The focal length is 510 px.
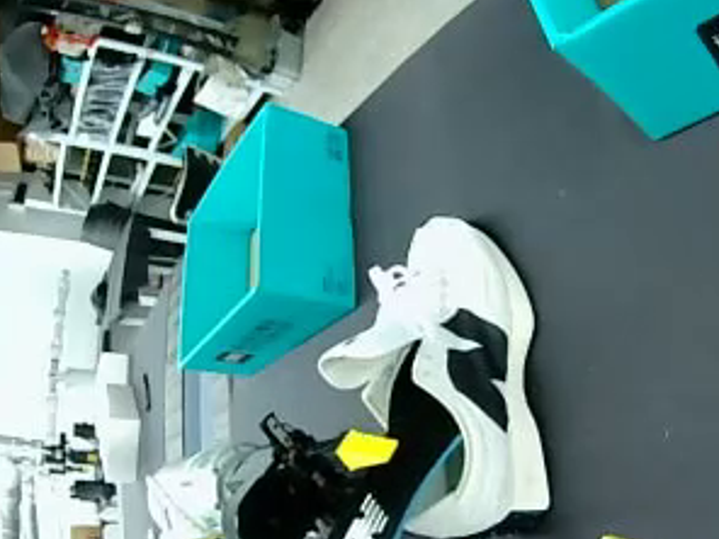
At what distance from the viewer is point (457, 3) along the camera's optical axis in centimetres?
198.7

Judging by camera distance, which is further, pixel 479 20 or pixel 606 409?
pixel 479 20

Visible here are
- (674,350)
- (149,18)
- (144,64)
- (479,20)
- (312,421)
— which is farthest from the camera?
(144,64)

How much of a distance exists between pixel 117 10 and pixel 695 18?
3446mm

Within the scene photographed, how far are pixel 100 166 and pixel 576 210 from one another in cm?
454.8

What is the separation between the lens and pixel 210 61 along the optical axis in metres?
3.17

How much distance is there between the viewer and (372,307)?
626mm

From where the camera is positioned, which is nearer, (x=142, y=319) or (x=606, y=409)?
(x=606, y=409)

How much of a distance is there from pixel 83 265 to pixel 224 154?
183.1 centimetres

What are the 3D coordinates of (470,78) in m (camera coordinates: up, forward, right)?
(0.227, 0.560, 0.122)

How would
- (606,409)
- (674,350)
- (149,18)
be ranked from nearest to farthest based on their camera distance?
(674,350) → (606,409) → (149,18)

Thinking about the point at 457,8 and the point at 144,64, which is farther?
the point at 144,64

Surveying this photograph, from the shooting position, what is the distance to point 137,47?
2956 mm

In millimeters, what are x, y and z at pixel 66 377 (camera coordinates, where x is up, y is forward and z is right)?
(-768, 3633, -2422)

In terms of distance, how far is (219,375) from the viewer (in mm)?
1090

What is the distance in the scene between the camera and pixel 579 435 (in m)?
0.35

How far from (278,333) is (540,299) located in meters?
0.41

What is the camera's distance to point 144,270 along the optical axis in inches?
136.05

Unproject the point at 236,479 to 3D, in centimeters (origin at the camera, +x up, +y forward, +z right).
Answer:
(-18.7, 42.8, -11.6)

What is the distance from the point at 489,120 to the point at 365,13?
2577 millimetres

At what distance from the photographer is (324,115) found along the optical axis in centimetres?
280.5

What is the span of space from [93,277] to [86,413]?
4.477ft

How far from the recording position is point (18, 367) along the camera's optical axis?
361.6 centimetres
